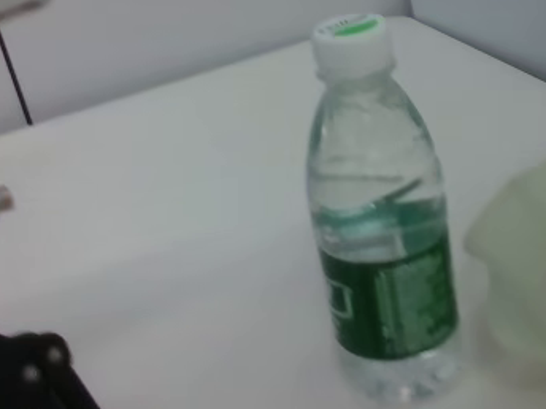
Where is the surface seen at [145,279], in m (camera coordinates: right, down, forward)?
(-0.076, 0.045, 0.588)

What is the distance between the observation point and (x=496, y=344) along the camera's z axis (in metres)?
0.473

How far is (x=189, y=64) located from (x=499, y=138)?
32.8 centimetres

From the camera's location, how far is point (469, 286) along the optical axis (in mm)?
512

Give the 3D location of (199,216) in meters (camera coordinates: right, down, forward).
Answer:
(-0.049, 0.008, 0.642)

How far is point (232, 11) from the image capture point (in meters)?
0.865

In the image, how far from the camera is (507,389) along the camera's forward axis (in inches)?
17.52

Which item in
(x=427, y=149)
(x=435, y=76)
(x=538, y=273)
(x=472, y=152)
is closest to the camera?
(x=427, y=149)

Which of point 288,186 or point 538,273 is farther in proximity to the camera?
point 288,186

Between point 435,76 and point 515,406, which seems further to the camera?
point 435,76

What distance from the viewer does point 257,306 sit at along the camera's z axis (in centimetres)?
54.1

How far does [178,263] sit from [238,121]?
0.647 ft

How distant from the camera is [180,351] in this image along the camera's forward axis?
1.708 ft

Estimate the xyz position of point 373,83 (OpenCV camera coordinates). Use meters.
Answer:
(0.041, -0.049, 0.385)

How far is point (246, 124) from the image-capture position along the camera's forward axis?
756 millimetres

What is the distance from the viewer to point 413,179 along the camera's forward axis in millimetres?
400

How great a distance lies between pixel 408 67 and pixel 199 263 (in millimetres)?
298

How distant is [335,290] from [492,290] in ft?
0.237

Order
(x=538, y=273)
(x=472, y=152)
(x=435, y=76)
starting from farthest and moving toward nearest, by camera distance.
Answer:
(x=435, y=76)
(x=472, y=152)
(x=538, y=273)

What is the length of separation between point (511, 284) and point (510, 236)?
28 millimetres

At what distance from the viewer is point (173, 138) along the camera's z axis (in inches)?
29.81

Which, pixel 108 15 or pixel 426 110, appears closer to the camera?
pixel 426 110

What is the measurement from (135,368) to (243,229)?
133mm
